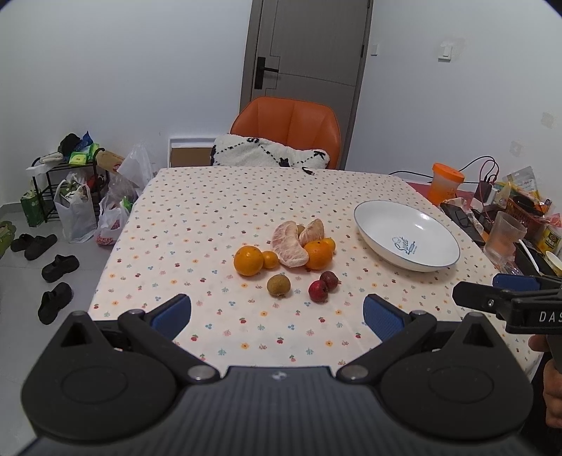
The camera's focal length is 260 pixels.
Find the true width of the small orange fruit at 248,259. (in mm) Answer in JSON.
Answer:
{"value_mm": 36}
Give me the range from the camera to the small orange fruit at 248,259. (in mm) Answer in JSON.
Answer:
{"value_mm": 311}
